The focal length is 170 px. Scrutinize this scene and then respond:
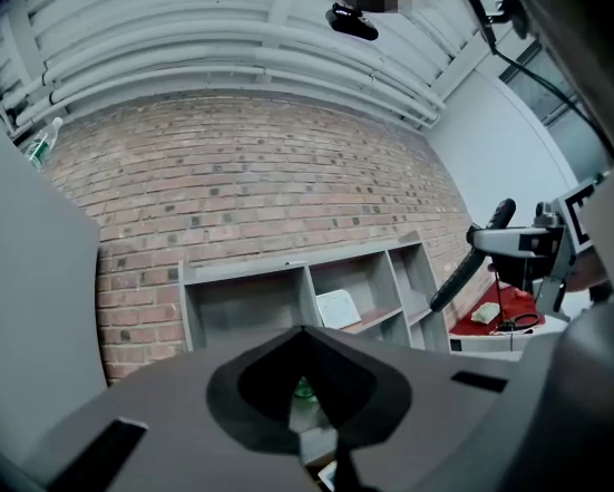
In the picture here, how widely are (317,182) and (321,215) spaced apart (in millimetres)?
179

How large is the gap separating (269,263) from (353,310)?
1.055 ft

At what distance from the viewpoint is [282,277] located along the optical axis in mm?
540

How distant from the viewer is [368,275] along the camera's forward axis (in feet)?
2.164

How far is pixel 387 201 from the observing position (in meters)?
0.889

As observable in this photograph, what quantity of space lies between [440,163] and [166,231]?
2462mm

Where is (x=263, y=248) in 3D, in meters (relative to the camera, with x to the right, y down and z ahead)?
(-0.152, 0.008, 0.574)

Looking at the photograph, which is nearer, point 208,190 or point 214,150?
point 208,190

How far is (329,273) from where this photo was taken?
613 mm

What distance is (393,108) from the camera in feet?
4.070

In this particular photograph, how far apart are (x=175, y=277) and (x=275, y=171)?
578 mm

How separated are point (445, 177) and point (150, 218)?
2.322 metres

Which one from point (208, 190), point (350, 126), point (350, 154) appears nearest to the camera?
point (208, 190)

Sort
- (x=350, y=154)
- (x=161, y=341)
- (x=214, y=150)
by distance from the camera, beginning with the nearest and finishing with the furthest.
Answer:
(x=161, y=341) → (x=214, y=150) → (x=350, y=154)

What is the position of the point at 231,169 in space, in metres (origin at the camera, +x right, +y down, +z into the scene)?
(-0.319, -0.327, 0.630)

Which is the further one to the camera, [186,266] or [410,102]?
[410,102]

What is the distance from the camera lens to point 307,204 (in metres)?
0.694

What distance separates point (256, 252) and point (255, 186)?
279 millimetres

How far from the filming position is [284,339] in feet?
0.283

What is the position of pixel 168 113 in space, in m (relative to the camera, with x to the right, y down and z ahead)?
(-0.773, -0.753, 0.614)

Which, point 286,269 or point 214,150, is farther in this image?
point 214,150

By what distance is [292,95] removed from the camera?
0.998 metres

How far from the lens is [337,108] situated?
111.4cm
